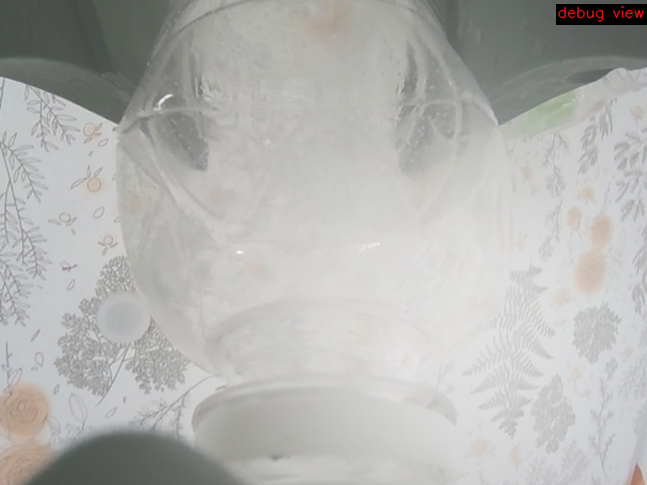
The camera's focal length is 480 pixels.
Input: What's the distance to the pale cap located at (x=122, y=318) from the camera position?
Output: ~30.8 centimetres
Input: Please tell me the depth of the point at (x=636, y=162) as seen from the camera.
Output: ~47.6 centimetres
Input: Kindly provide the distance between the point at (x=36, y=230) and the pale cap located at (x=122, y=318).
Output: ~7.6 centimetres
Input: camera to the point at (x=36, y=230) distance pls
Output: ~28.5 centimetres
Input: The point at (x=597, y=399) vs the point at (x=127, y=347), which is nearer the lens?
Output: the point at (x=127, y=347)
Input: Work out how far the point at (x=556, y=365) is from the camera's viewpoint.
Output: ~46.0 centimetres
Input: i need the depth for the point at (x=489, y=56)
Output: ~8.2 centimetres
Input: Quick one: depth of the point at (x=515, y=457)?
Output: ~45.2 centimetres
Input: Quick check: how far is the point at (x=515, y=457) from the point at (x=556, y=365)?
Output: ~9.3 centimetres
